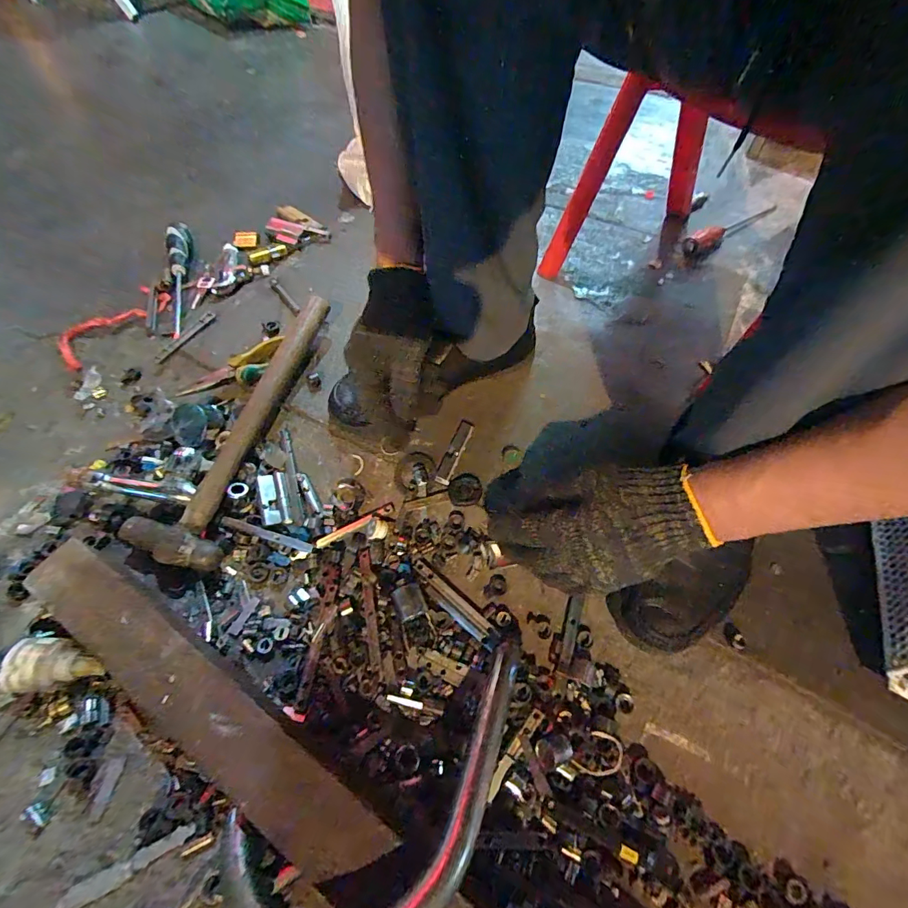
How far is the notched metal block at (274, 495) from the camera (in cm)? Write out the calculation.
Edges: (269, 474), (277, 525)
Physical size ≈ 5.3 cm
Size in the image = √((277 − 269)² + (525 − 474)²) = 52 px
Focal length ≈ 440 px
Distance = focal length × physical size ÷ size in the image = 440 × 5.3 ÷ 52 = 44.8 cm
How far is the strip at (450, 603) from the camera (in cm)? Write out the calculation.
Edges: (413, 564), (495, 642)
Physical size ≈ 10.4 cm
Size in the image = √((495 − 413)² + (642 − 564)²) = 113 px
Distance = focal length × physical size ÷ size in the image = 440 × 10.4 ÷ 113 = 40.5 cm
